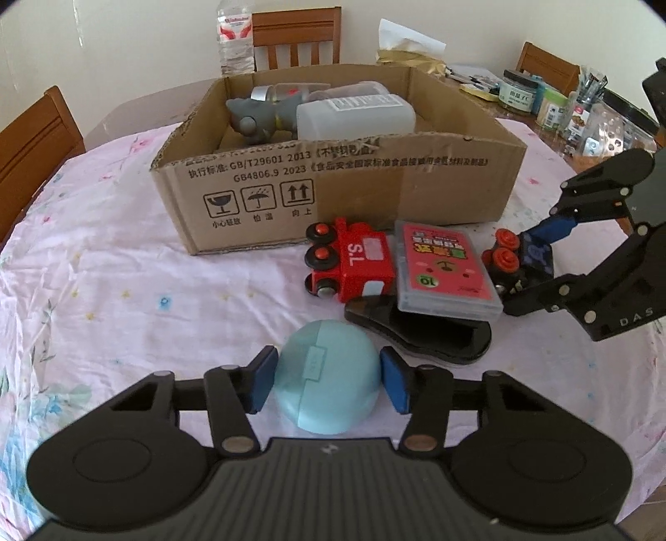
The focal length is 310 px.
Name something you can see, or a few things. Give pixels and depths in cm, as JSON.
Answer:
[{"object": "open cardboard box", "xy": [374, 186], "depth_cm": 18.5}, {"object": "light blue round case", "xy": [329, 375], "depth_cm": 13.0}, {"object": "pink card case", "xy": [441, 266], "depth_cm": 16.3}, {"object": "grey toy", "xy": [258, 111], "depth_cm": 25.1}, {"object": "red toy train", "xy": [358, 261], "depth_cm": 17.0}]

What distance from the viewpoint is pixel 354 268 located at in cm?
16.7

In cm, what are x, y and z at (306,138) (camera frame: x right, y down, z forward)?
(-1.5, -9.4, 19.1)

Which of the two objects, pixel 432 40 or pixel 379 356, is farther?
pixel 432 40

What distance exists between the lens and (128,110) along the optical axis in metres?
0.475

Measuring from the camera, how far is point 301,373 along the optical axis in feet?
0.432

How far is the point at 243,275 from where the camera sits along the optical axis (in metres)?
0.199

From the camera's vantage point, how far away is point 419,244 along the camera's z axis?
0.182 meters

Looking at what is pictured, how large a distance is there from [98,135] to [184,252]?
0.445 metres

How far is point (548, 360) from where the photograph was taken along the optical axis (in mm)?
156

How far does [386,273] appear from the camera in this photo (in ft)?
0.550

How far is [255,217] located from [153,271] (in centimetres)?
8.8

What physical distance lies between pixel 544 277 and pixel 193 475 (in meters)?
0.210

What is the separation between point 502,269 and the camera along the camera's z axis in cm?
17.0

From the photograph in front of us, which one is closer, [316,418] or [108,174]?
[316,418]

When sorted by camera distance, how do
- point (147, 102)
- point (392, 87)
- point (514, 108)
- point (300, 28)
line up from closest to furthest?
point (392, 87) < point (514, 108) < point (147, 102) < point (300, 28)

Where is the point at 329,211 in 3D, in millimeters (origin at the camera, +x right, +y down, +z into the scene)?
(0, -44, 197)

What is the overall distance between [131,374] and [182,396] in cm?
9.6
